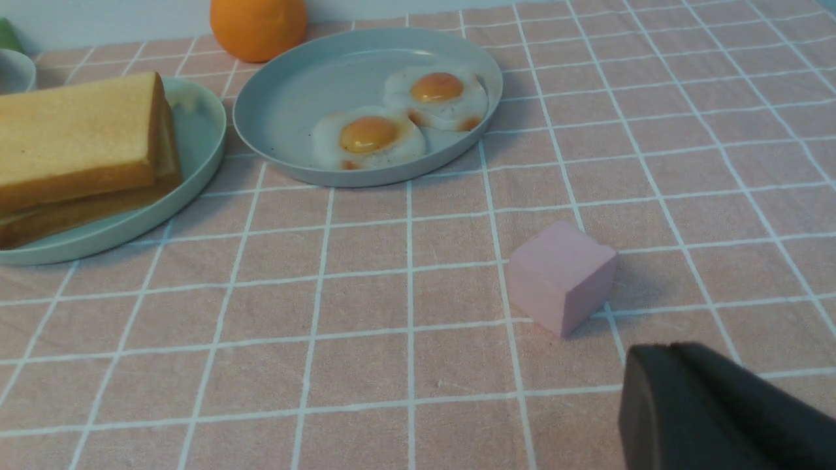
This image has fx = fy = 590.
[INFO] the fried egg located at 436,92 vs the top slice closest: the top slice
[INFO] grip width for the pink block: 2 inches
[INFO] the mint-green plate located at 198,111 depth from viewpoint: 17 inches
